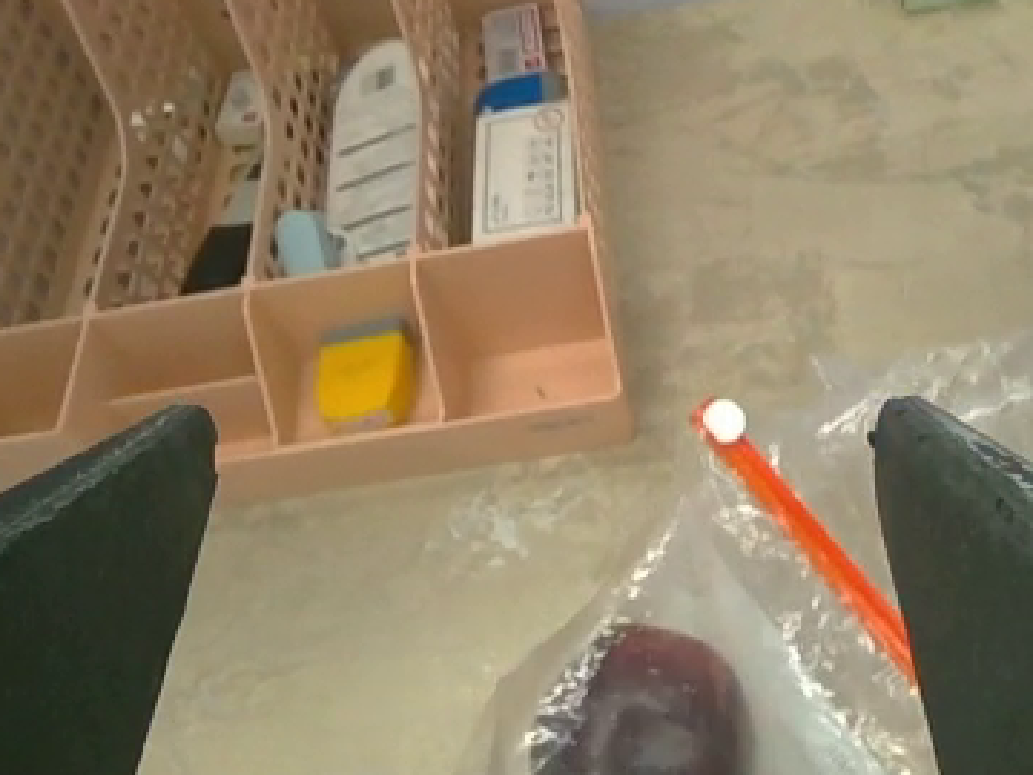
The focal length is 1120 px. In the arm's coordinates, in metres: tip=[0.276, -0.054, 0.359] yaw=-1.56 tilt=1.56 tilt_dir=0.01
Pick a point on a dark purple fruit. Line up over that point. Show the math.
Dark purple fruit: at (641, 741)
Where the gripper would land: below the picture
Offset right in the picture ≈ -0.022 m
Offset up in the picture ≈ 0.039 m
Picture right, in the arm's axes = (cos(yaw), sin(yaw)) = (cos(-1.56), sin(-1.56)) = (0.011, -1.000)
Picture up, in the arm's axes = (-sin(yaw), cos(yaw)) = (1.000, 0.011)
Move = offset right × picture right + offset up × picture up = -0.022 × (0.011, -1.000) + 0.039 × (1.000, 0.011) = (0.039, 0.022) m
Goal = tip + move = (0.276, -0.054) + (0.039, 0.022) = (0.315, -0.032) m
Distance to move = √(0.039² + 0.022²) = 0.045 m
Lined up before moving (within 0.02 m)? 0.045 ≥ 0.02, so no
